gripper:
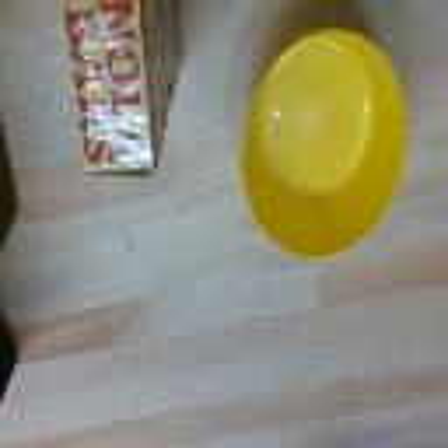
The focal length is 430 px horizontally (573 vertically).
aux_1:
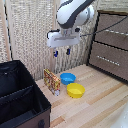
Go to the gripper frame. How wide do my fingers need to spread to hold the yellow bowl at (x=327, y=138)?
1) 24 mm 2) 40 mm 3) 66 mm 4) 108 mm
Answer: 4
